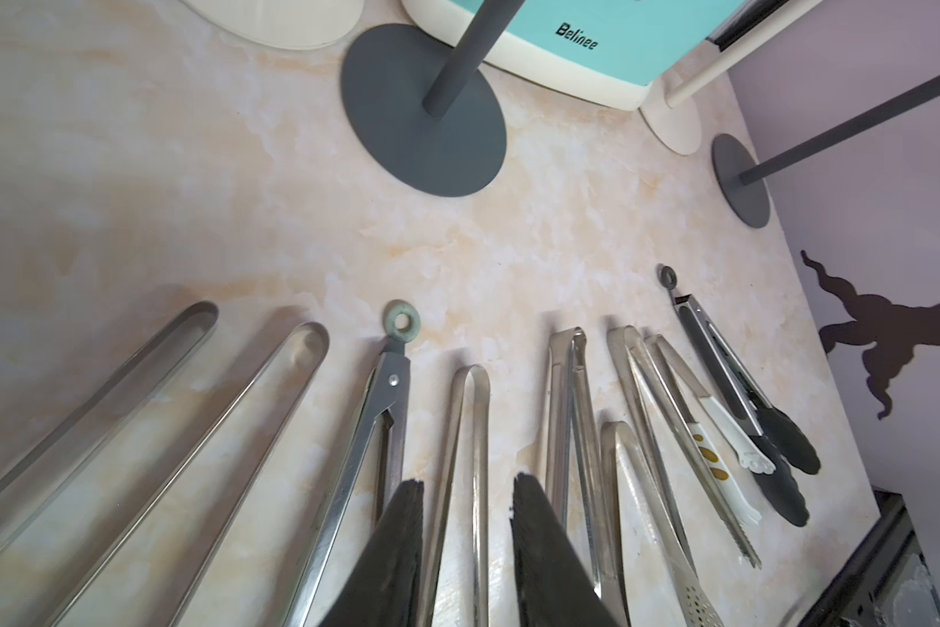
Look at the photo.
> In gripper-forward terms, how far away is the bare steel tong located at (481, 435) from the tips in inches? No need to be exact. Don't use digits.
Five inches
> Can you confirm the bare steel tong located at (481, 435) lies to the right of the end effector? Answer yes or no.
Yes
